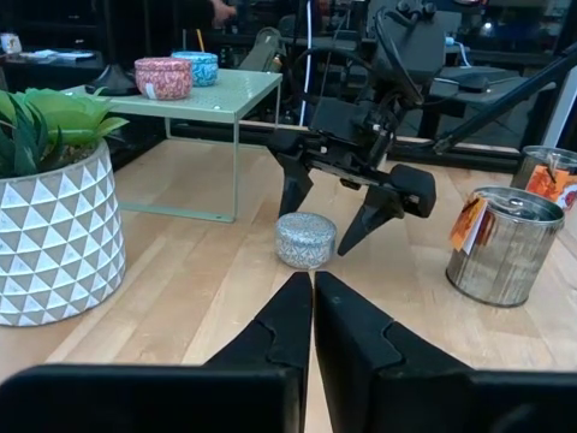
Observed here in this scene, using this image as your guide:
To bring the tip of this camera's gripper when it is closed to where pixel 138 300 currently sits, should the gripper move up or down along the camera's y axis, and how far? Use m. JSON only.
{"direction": "down", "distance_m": 0.051}

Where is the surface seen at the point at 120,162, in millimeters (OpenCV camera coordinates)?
(-266, -85, 605)

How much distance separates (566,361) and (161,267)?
0.349 meters

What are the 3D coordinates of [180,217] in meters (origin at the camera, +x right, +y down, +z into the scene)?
(-0.131, 0.001, 0.468)

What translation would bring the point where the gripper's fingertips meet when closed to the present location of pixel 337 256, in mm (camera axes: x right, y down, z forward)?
(45, 22, 305)

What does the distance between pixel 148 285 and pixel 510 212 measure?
32.1 centimetres

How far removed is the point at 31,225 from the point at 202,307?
14.2cm

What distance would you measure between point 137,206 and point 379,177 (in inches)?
11.75

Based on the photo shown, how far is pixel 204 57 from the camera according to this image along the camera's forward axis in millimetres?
512

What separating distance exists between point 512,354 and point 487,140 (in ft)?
1.965

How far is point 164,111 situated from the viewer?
407mm

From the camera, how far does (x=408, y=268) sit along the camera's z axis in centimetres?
40.3

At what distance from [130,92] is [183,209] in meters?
0.151

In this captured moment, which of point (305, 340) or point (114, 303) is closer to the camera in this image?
point (305, 340)

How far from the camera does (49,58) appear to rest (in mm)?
2002

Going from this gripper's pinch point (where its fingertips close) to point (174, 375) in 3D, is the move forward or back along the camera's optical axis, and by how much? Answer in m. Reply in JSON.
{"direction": "back", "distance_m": 0.076}

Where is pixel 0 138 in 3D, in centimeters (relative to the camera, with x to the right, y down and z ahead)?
(-18.5, -5.0, 24.1)

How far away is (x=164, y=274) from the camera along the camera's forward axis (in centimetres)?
36.3

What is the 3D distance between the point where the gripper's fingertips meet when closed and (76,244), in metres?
0.240

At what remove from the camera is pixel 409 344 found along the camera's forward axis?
0.066 metres

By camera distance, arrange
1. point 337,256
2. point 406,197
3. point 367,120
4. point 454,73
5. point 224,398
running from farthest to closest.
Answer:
point 454,73, point 337,256, point 406,197, point 367,120, point 224,398

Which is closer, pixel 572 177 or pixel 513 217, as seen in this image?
pixel 513 217

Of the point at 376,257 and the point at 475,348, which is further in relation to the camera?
the point at 376,257

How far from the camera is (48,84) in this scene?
1.926 metres

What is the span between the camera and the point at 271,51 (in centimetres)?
297.7

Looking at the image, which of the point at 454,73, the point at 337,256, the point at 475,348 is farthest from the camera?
the point at 454,73

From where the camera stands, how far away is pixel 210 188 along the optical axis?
21.74 inches
